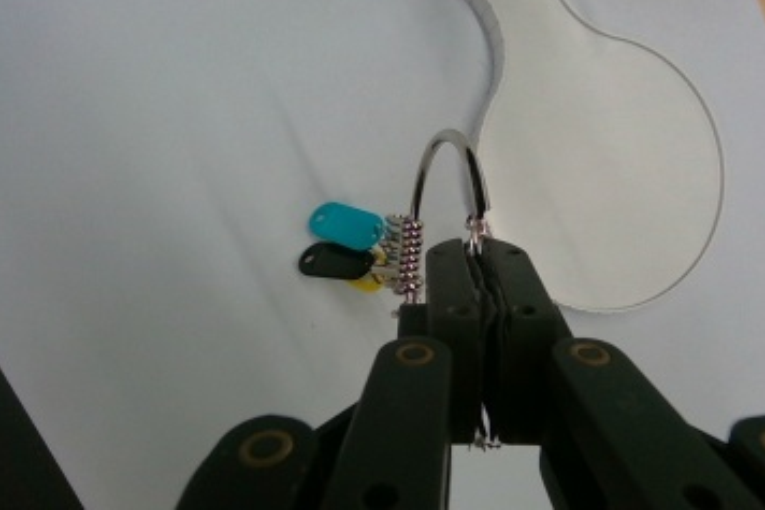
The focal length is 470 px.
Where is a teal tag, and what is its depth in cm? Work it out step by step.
Position in the image: (347, 224)
Endpoints: (340, 244), (352, 208)
Size in the image = sqrt((352 - 340)^2 + (244 - 208)^2) = 38 px
Actual size: about 2.1 cm
Distance from the camera = focal length * actual size / size in the image = 470 * 2.1 / 38 = 26.0 cm
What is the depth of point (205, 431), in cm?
24.8
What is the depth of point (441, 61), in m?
0.274
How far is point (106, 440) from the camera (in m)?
0.238
